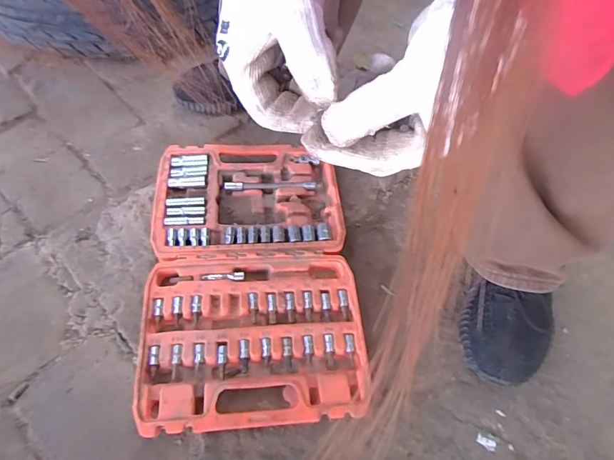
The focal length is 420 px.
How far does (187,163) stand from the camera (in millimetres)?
593

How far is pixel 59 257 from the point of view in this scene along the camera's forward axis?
0.533m

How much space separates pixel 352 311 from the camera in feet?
1.651

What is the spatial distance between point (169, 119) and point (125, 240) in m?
0.241

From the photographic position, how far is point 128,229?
56.0 centimetres

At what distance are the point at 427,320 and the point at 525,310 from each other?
115mm

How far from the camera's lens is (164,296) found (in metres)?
0.488

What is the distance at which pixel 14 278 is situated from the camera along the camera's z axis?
516mm

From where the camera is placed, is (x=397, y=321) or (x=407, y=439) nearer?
(x=407, y=439)

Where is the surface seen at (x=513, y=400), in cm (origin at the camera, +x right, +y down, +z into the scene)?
(23.5, 19.4, 48.1)

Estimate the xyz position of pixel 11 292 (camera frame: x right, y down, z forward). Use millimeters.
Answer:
(-352, 75, 504)

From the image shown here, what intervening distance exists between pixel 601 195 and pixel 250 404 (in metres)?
0.427

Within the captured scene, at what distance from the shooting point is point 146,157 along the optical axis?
2.110 ft

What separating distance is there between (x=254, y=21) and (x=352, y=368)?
0.368m

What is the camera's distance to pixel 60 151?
639 mm

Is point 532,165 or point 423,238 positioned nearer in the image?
point 532,165

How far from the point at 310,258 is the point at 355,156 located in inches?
11.18

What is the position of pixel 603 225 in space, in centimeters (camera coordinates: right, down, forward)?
(32.1, -0.5, 45.8)

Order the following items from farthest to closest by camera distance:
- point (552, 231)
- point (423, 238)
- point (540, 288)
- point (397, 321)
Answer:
point (423, 238) → point (397, 321) → point (540, 288) → point (552, 231)

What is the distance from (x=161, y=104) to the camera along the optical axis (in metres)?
0.707

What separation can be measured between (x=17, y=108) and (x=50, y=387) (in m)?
0.477

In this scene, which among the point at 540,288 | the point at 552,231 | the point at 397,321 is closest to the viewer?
the point at 552,231

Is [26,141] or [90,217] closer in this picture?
[90,217]
